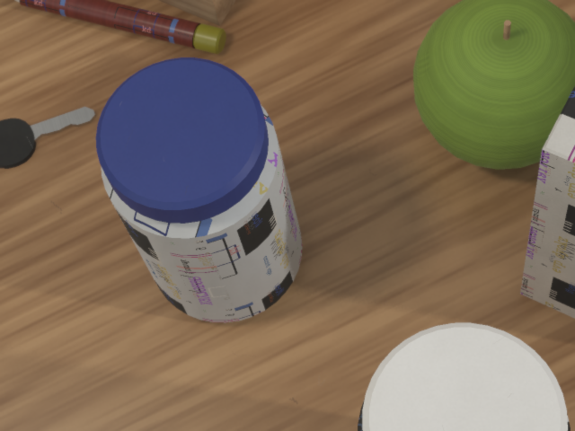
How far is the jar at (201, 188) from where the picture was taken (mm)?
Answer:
444 mm
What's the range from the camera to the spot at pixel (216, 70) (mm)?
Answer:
461 mm
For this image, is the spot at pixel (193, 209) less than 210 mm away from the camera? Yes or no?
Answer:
No
